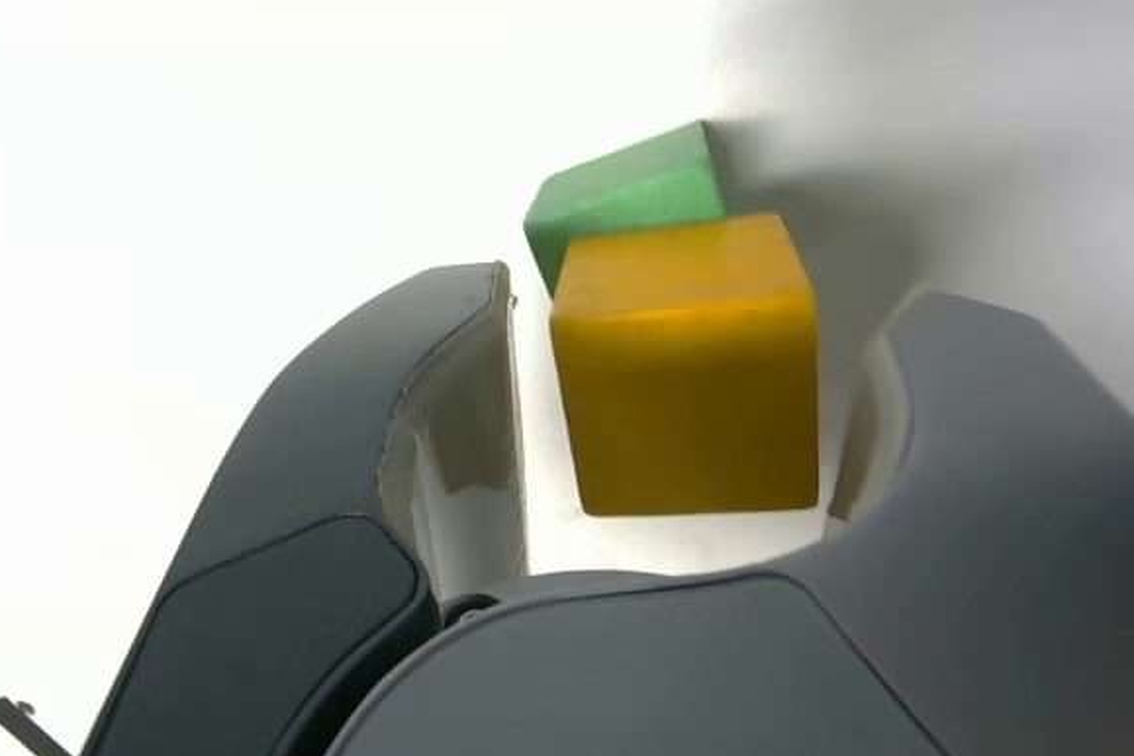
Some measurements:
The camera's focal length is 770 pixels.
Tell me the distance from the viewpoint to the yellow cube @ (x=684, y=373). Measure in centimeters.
About 11.6cm.
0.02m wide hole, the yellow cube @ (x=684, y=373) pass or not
No.
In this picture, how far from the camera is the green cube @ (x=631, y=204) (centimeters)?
About 15.1cm.
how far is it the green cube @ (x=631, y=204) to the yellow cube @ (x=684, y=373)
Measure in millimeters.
About 47mm.
